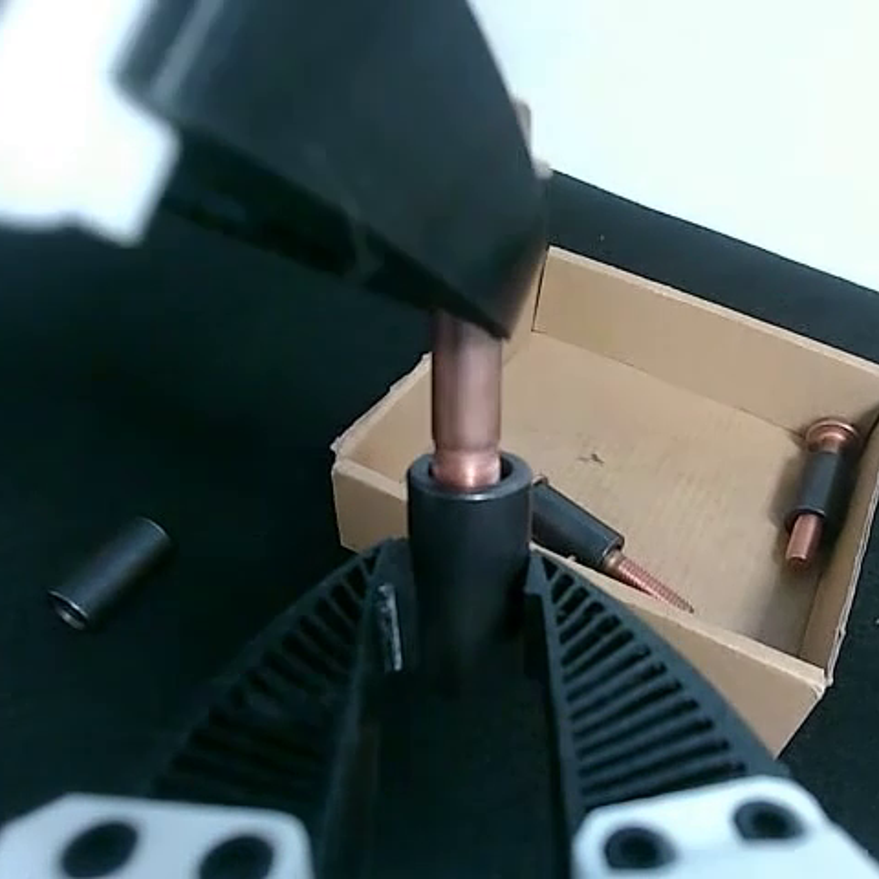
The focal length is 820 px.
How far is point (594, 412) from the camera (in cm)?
34.6
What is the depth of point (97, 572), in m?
0.250
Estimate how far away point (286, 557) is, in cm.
27.3
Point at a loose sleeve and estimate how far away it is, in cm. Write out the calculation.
Location: (108, 574)
Edge pixels: (96, 554), (126, 590)
Span in the image = sqrt((126 - 96)^2 + (590 - 554)^2) = 47 px
Real span ≈ 1.5 cm
Depth = focal length * real span / span in the image = 820 * 1.5 / 47 = 26.2 cm
